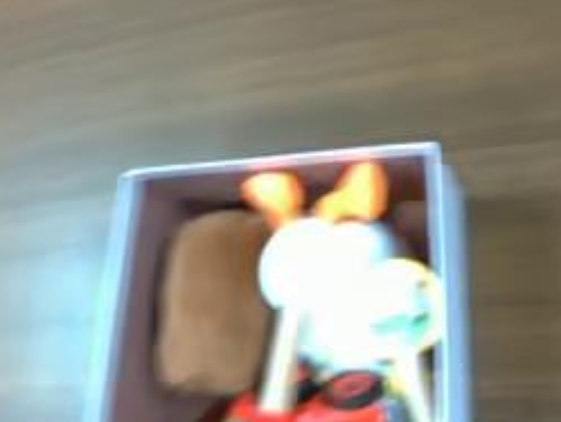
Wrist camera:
From this photo, how wide is the brown plush at column 215, row 314?
6.2 cm
what depth is the brown plush at column 215, row 314 at
39.9 cm
